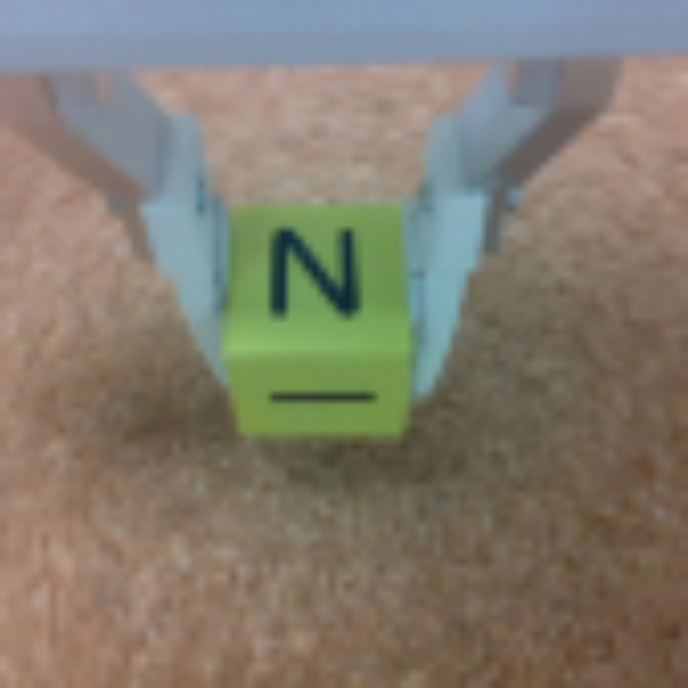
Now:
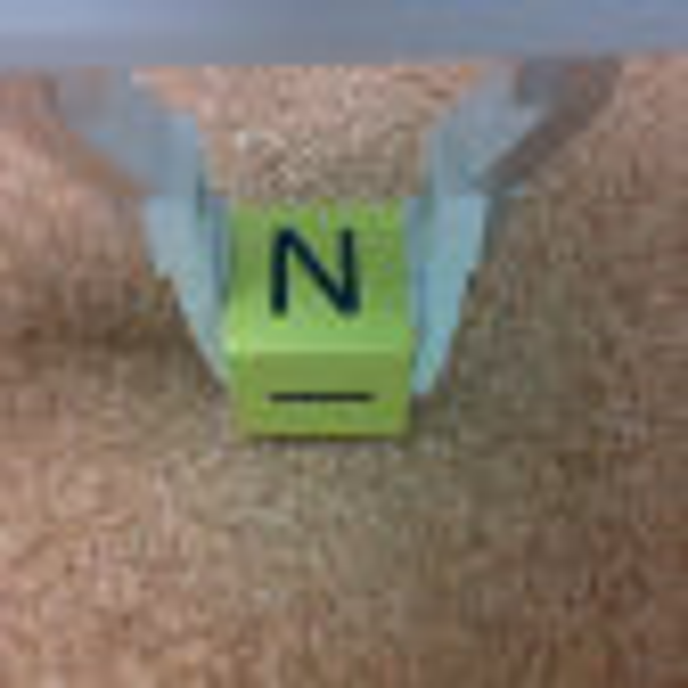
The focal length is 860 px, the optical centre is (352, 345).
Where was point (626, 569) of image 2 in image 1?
[601, 635]
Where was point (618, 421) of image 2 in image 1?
[657, 509]
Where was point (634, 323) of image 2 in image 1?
out of view
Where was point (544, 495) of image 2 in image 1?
[558, 545]
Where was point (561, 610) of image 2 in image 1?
[527, 643]
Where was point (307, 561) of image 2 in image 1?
[338, 516]
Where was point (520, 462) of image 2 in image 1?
[550, 509]
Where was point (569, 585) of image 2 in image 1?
[544, 627]
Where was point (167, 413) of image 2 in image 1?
hidden
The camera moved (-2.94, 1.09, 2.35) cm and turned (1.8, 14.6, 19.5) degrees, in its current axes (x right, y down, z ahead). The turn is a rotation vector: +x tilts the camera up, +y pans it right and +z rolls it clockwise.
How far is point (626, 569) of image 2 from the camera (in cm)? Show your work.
Match in image 1: (601, 635)
Lens distortion: small
Without the rotation = (601, 635) rotated by (-1.8, -14.6, -19.5) degrees = (463, 589)
Parallax in x = 463 − 626 = -163 px
Pixels from centre = 463 − 352 = 111 px
Depth = (focal length × move right − pixels from centre × move ahead) / parallax = (860 × (-2.94) − 111 × 2.35) / (-163) = (-2528.4 − 260.85) / (-163) = -2789.25 / (-163) = 17.1 cm
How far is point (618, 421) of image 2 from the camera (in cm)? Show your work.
Match in image 1: (657, 509)
Lens distortion: small
Without the rotation = (657, 509) rotated by (-1.8, -14.6, -19.5) degrees = (470, 456)
Parallax in x = 470 − 618 = -148 px
Pixels from centre = 470 − 352 = 118 px
Depth = (focal length × move right − pixels from centre × move ahead) / parallax = (860 × (-2.94) − 118 × 2.35) / (-148) = (-2528.4 − 277.3) / (-148) = -2805.7 / (-148) = 19.0 cm
